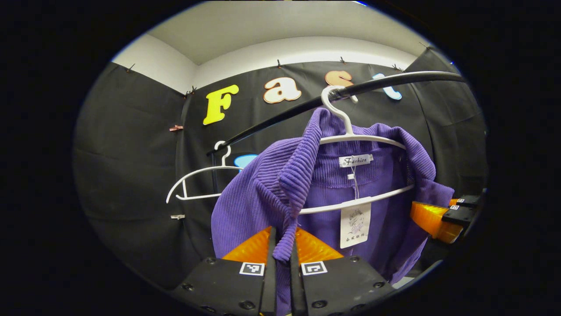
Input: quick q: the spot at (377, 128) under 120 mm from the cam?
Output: nope
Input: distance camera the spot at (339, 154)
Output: about 171 mm
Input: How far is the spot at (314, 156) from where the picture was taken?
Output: about 119 mm
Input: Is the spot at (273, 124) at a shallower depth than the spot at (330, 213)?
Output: nope
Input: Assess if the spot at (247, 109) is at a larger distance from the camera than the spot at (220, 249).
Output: yep
